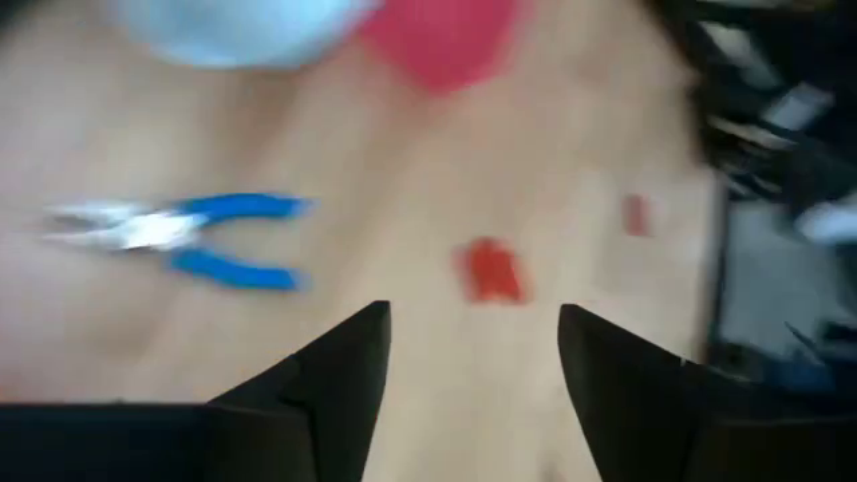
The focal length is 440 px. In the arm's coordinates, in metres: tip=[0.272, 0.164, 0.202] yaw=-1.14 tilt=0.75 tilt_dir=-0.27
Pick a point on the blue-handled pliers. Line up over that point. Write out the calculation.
Blue-handled pliers: at (131, 226)
Going straight down, the gripper lands at: (283, 328)
Gap right in the picture ≈ -0.090 m
Gap up in the picture ≈ 0.056 m
Picture right, in the arm's axes = (cos(yaw), sin(yaw)) = (cos(-1.14), sin(-1.14)) = (0.418, -0.909)
Picture up, in the arm's axes = (-sin(yaw), cos(yaw)) = (0.909, 0.418)
Move = gap right * picture right + gap up * picture up = -0.090 * (0.418, -0.909) + 0.056 * (0.909, 0.418) = (0.013, 0.105) m
New position = tip + move = (0.272, 0.164) + (0.013, 0.105) = (0.285, 0.269) m
Distance to move = sqrt(0.013^2 + 0.105^2) = 0.106 m
Lined up before the move (within 0.02 m)? 0.106 >= 0.02, so no
